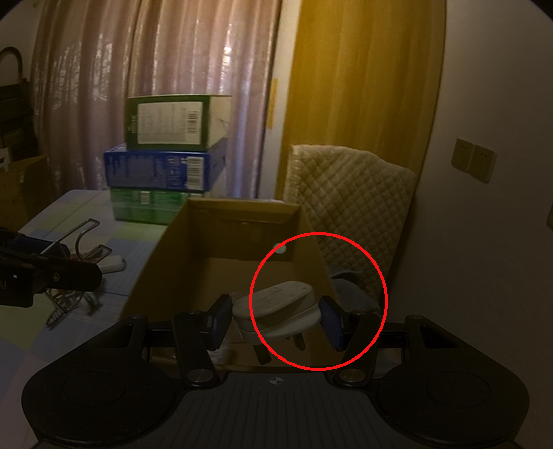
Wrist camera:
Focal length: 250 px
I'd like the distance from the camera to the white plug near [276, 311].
4.8in
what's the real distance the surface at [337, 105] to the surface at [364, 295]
22.5in
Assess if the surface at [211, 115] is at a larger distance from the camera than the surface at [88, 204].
no
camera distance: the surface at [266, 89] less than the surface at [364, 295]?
no
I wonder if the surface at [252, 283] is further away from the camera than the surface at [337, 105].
no
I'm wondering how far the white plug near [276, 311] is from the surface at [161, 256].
10.0in
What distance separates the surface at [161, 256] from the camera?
12.8in
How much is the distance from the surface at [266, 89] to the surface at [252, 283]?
48.9in
